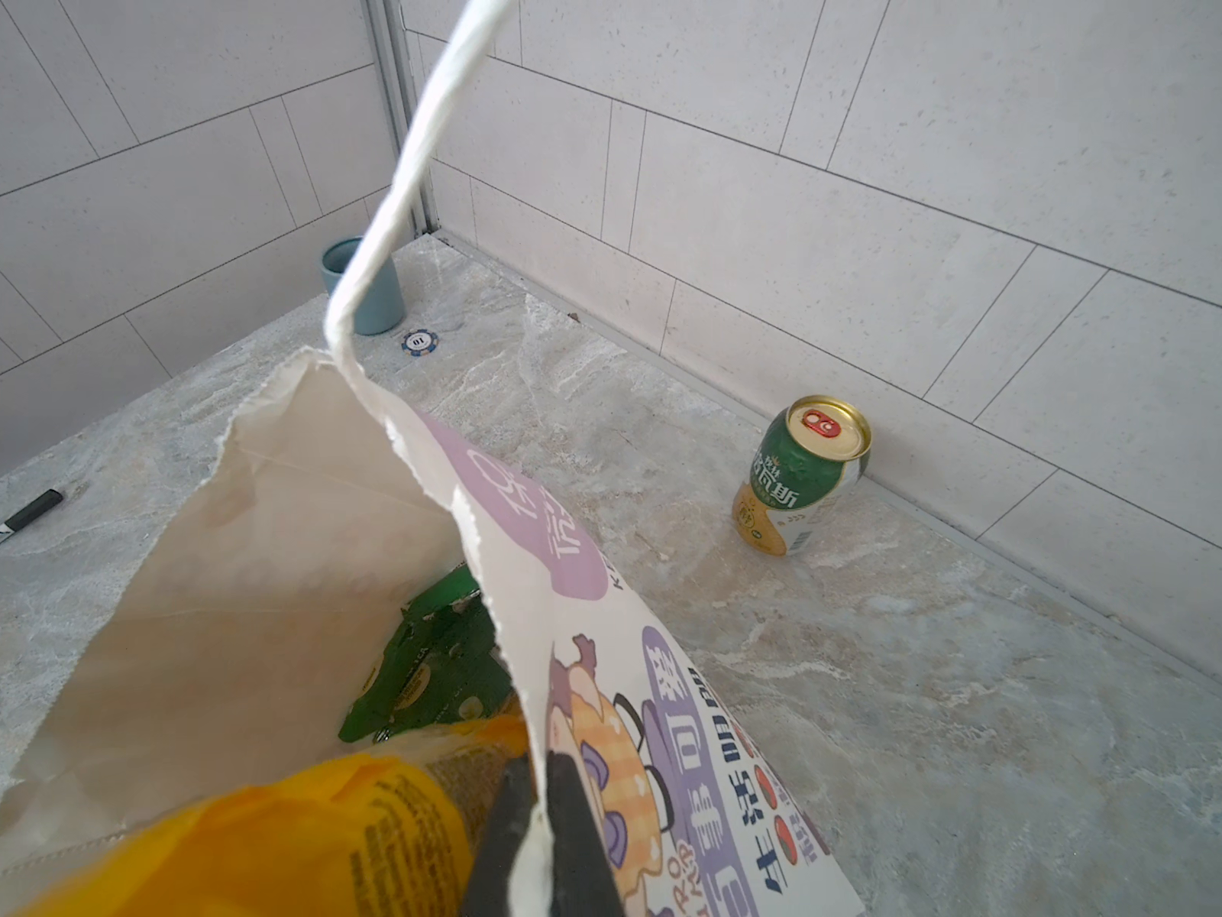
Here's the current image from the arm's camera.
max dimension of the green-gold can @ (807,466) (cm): 11.9
